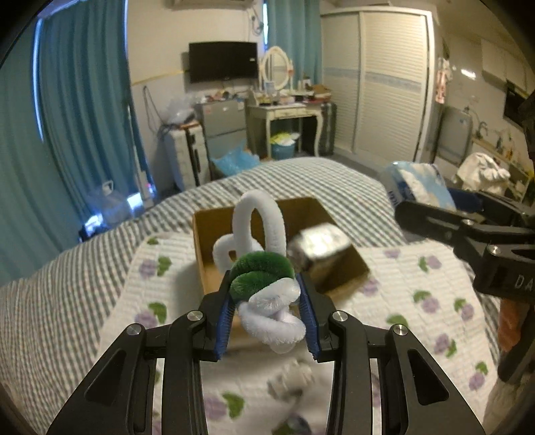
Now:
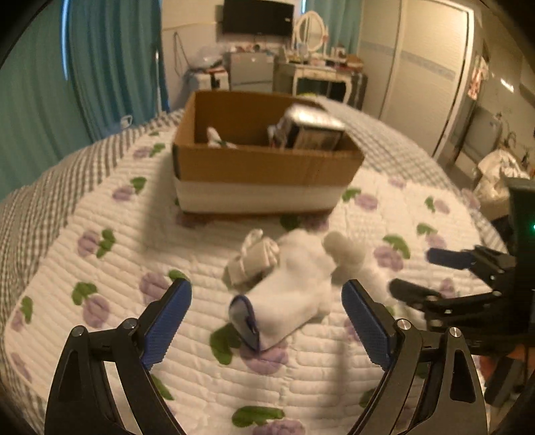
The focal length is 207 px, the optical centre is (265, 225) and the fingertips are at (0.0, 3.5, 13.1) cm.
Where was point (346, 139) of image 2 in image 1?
[352, 250]
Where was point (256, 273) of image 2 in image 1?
[297, 389]
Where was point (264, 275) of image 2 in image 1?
[304, 390]
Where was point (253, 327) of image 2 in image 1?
[306, 428]
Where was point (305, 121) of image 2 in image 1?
[318, 255]
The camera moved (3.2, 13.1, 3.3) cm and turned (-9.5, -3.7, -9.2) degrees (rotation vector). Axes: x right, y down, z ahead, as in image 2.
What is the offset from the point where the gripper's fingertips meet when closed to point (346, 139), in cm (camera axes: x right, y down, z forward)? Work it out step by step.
Same point in image 1: (352, 250)
Lens distortion: too large to triangulate
Depth: about 25.0 cm
Right of the camera: about 11.2 cm
Down from the camera: about -11.8 cm
Offset = (right, down, depth) - fingertips = (11.2, -11.8, 25.0) - (0.0, 3.5, 13.1) = (11.2, -15.3, 11.9) cm
Between the fingers? no
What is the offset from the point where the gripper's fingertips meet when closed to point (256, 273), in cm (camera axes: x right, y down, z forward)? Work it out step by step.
Same point in image 1: (297, 389)
Lens distortion: too large to triangulate
Depth: about 19.7 cm
Right of the camera = (x - centre x) * depth / focal length = (256 - 265) * 19.7 / 207 = -0.9 cm
Down from the camera = (y - centre y) * depth / focal length = (273 - 225) * 19.7 / 207 = 4.6 cm
Offset = (right, down, depth) - fingertips = (-0.9, 4.6, 19.7) - (0.0, 3.5, 13.1) = (-0.9, 1.1, 6.6) cm
Between the fingers? no
